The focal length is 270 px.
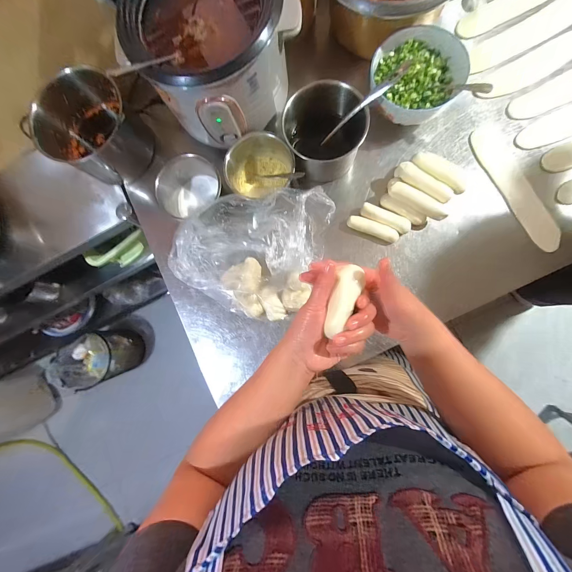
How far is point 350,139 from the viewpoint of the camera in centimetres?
57.0

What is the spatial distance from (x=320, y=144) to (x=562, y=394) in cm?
156.3

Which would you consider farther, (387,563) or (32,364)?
(32,364)

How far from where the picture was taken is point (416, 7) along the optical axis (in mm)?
470

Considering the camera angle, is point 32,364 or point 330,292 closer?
point 330,292

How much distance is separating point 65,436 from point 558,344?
2489 mm

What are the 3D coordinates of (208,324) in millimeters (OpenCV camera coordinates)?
(-168, 85, 584)

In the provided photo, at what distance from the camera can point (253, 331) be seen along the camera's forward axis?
1.847ft

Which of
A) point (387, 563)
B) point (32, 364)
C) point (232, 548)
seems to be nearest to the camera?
point (387, 563)

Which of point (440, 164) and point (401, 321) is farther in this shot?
point (440, 164)

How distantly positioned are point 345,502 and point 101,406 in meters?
1.75

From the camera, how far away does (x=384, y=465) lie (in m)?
0.20

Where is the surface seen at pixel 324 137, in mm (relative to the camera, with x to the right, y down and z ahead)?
(80, -310, 559)

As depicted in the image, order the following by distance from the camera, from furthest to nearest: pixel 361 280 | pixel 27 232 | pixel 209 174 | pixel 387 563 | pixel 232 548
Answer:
1. pixel 27 232
2. pixel 209 174
3. pixel 361 280
4. pixel 232 548
5. pixel 387 563

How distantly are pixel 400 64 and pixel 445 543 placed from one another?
68.2 cm

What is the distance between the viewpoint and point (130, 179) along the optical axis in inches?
24.71

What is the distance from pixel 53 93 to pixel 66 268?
1.764 ft

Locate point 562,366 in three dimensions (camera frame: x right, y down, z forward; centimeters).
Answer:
(124.7, 36.3, 121.0)

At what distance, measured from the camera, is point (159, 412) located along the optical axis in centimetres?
158.8

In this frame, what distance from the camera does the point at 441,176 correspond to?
52.3cm

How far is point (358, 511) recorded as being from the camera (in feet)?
0.59

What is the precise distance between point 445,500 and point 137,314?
5.037 ft

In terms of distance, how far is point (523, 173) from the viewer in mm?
532
